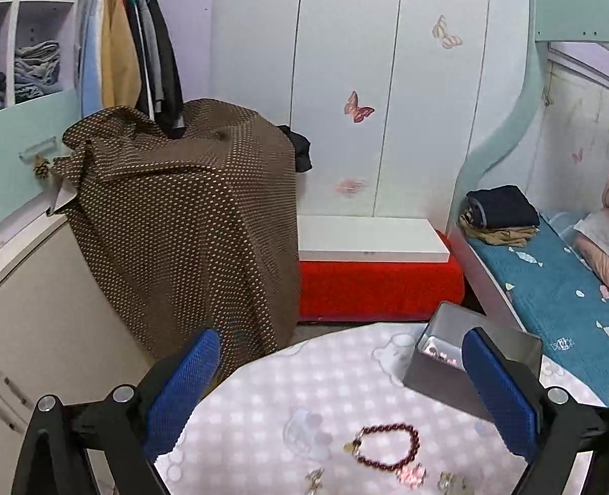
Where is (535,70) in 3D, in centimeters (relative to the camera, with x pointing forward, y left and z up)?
(93.0, -101.1, 80.9)

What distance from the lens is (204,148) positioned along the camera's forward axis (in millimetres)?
672

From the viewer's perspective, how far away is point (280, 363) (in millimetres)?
358

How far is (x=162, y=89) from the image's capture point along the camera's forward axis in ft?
3.066

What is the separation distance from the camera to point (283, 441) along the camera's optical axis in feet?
0.890

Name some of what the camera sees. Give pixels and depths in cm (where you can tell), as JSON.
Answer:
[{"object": "dark red bead bracelet", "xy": [389, 446]}, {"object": "small charm", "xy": [314, 481], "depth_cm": 23.2}, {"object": "table", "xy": [249, 434], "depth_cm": 27.8}]

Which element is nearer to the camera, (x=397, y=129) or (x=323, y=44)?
(x=323, y=44)

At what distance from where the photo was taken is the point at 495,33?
90.8cm

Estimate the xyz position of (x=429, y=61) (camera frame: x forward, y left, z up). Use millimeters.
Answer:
(1035, -491, 767)

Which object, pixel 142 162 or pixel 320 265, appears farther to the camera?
pixel 320 265

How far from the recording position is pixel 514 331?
0.299m

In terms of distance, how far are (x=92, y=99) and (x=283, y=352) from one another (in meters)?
0.832

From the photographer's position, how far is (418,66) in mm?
1053

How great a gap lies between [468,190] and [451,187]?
8.4 centimetres

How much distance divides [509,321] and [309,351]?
0.810 metres

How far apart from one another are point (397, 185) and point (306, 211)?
0.429m

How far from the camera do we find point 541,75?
0.940 m

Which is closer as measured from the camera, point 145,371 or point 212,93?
point 145,371
